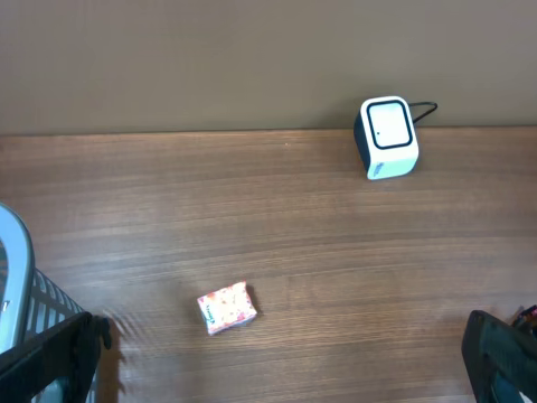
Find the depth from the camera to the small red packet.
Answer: roughly 50.7 centimeters
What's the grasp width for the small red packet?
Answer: roughly 6.7 centimeters
